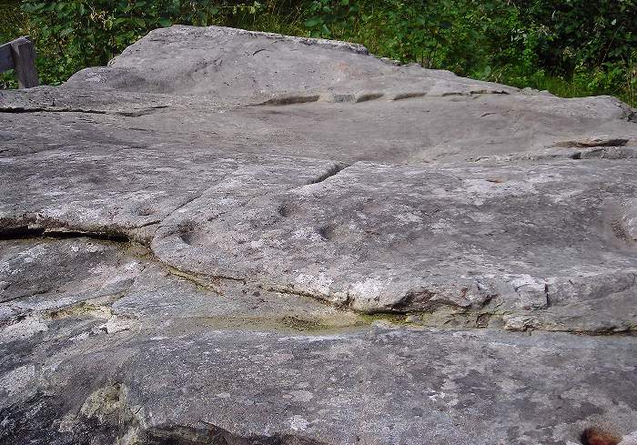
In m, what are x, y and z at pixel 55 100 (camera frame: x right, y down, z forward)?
(-1.13, -0.52, 3.47)

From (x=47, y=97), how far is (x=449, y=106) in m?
1.79

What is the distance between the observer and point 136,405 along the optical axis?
1.53m

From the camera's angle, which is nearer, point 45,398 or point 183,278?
point 45,398

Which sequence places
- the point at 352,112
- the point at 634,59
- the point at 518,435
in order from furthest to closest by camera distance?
the point at 634,59
the point at 352,112
the point at 518,435

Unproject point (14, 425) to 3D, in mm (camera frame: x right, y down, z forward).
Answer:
(-597, 398, 1585)

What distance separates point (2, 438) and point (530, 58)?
19.9 feet

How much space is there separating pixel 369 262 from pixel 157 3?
13.8 feet

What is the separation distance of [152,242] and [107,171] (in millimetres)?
539

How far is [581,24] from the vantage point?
6996 mm

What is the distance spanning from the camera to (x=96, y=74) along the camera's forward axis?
400 centimetres

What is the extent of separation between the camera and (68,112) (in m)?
3.39

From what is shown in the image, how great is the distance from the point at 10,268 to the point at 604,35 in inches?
237

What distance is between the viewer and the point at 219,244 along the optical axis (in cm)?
211

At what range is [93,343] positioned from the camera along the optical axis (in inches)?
71.3

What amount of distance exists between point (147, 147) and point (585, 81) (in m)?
4.81

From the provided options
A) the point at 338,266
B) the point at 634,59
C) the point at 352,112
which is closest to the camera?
the point at 338,266

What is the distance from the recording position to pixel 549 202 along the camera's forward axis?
2268mm

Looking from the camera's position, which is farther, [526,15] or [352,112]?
[526,15]

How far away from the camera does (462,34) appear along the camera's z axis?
656cm

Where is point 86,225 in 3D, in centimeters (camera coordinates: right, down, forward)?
(-66, 1, 229)

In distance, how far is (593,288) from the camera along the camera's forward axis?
1771 mm

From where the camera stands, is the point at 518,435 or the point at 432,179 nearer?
the point at 518,435
